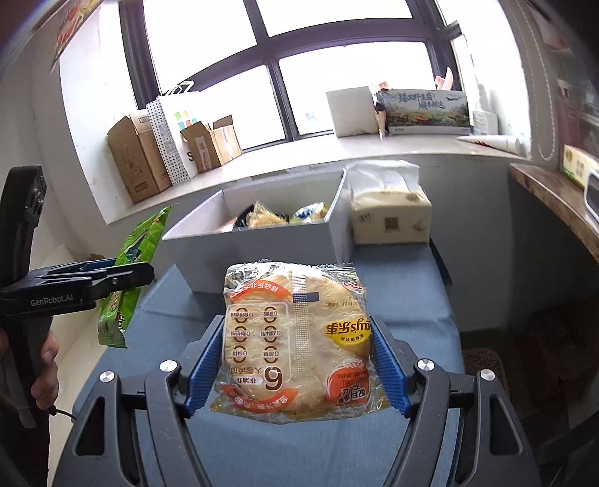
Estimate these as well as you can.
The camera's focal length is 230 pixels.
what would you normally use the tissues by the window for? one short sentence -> they're normally used for wiping hands, faces or small spills.
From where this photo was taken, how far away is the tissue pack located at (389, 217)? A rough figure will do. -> 35 cm
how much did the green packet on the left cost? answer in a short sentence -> i can't tell its price from the photo.
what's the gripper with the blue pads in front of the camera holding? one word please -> bread
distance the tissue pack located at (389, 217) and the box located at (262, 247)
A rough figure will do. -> 21 cm
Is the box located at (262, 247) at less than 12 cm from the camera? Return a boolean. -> false
